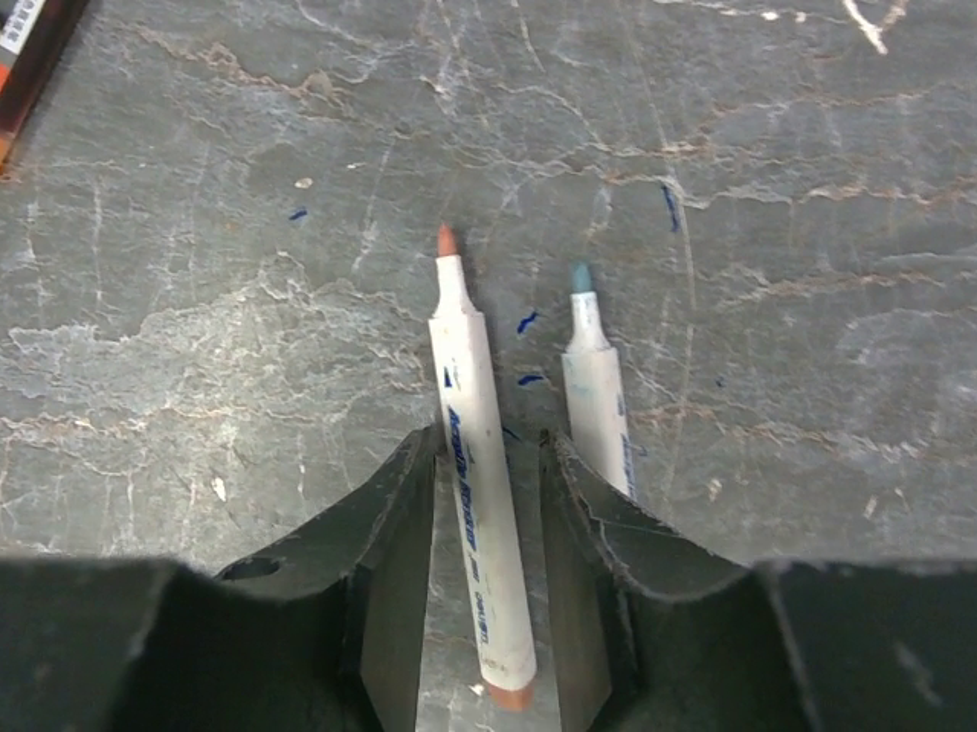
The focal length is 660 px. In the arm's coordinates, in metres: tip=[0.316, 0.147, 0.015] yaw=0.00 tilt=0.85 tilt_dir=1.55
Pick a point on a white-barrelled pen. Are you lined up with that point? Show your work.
White-barrelled pen: pixel (458, 339)
Spot straight below the gripper: (487, 440)
Gap right in the image ≈ -0.007 m
Gap up in the image ≈ 0.023 m
Image right, in the arm's axes = (cos(yaw), sin(yaw)) = (cos(0.00), sin(0.00)) = (1.000, 0.000)
Image up, in the arm's axes = (-sin(yaw), cos(yaw)) = (0.000, 1.000)
Move = gap right * image right + gap up * image up = -0.007 * (1.000, 0.000) + 0.023 * (0.000, 1.000) = (-0.007, 0.023) m
Target = tip + move = (0.316, 0.147) + (-0.007, 0.023) = (0.309, 0.170) m
Distance to move = sqrt((-0.007)^2 + 0.023^2) = 0.024 m
Lined up (within 0.02 m)? 0.024 >= 0.02, so no
